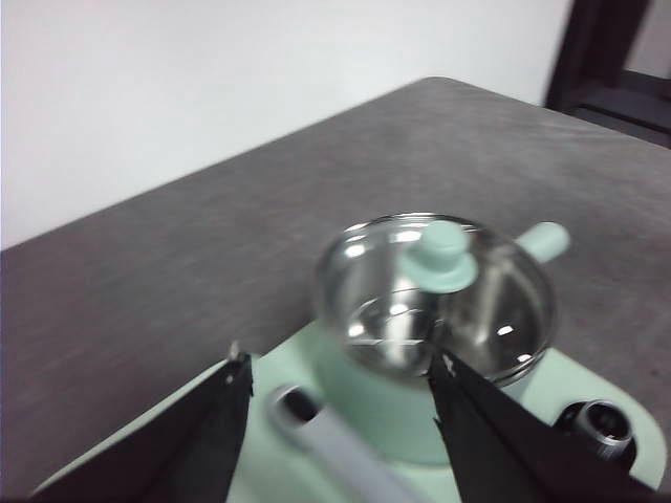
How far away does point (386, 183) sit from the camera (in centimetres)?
68.0

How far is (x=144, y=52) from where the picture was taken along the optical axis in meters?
0.562

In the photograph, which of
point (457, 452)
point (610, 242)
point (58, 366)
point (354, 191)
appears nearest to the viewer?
point (457, 452)

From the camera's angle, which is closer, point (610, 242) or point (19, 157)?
point (19, 157)

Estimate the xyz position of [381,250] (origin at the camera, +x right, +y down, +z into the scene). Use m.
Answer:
(0.028, -0.001, 0.359)

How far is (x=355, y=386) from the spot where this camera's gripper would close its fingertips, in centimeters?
17.6

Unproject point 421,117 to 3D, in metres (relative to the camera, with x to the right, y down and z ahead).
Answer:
(0.139, -0.238, 0.843)

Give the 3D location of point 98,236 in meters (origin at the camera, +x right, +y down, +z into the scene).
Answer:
(-0.298, -0.019, 0.582)

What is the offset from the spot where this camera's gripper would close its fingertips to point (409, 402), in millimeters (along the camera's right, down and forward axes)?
(37, 57, 151)

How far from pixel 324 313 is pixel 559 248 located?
22.0 centimetres

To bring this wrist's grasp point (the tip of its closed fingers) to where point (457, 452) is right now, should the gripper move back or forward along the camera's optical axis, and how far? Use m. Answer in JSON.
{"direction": "back", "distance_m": 0.021}

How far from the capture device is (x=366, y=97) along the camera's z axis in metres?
0.888

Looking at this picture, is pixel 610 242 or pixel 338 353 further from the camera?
pixel 610 242

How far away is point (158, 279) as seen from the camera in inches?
20.70

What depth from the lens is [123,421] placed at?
395 mm

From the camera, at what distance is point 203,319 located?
48.3cm

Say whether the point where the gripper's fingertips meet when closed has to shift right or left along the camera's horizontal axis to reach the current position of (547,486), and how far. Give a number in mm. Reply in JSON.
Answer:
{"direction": "right", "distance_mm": 28}

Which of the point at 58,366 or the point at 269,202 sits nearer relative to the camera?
the point at 58,366

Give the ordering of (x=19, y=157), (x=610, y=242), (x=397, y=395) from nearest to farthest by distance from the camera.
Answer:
(x=397, y=395) < (x=19, y=157) < (x=610, y=242)

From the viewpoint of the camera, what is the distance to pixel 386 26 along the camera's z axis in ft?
2.725

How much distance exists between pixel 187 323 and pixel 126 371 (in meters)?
0.070

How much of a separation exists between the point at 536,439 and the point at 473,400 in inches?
0.60

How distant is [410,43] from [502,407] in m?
0.918

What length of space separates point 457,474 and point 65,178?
0.602 meters

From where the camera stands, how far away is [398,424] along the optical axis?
0.292m

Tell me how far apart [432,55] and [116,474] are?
1013 mm

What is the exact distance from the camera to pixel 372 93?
2.938ft
